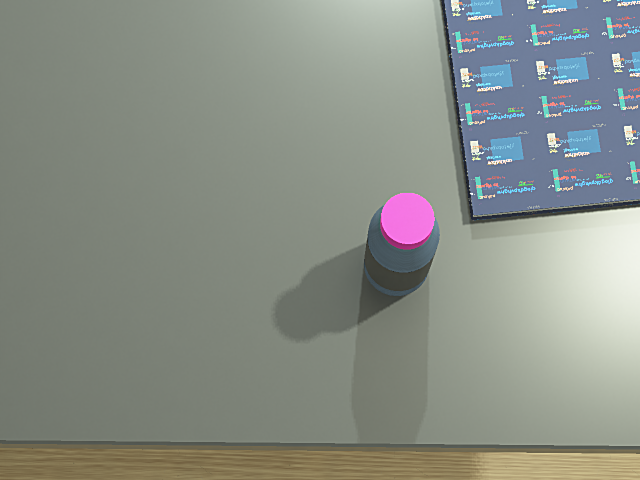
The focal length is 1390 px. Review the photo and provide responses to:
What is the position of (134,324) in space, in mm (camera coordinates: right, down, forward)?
(-118, 54, 882)

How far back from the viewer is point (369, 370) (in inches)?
34.46

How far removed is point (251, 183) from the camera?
90.5 cm

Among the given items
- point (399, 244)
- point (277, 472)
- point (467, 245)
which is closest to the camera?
point (399, 244)

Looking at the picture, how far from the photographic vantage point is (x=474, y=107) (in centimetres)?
90.5

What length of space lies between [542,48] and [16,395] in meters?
0.406

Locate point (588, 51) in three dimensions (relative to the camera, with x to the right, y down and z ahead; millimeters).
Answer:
(177, -124, 915)

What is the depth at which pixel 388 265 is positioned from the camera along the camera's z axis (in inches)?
32.07

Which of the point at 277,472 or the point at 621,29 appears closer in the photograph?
the point at 621,29

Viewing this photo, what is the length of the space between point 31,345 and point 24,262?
5.4 cm

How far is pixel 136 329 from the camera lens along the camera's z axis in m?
0.881

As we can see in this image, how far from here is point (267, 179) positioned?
90.6cm

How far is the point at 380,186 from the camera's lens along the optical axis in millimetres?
905

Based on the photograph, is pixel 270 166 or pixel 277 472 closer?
pixel 270 166

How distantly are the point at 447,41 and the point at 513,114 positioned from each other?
7.0cm

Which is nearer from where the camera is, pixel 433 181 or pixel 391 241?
pixel 391 241

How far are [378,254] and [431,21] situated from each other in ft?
0.661

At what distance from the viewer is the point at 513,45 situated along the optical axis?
916 mm

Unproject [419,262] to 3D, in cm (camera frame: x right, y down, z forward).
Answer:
(5.8, 1.3, 81.0)

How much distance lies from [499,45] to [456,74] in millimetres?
35

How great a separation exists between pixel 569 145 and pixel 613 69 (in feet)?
0.200

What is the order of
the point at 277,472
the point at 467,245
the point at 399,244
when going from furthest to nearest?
the point at 277,472 > the point at 467,245 > the point at 399,244

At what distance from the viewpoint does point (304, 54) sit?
3.044 ft
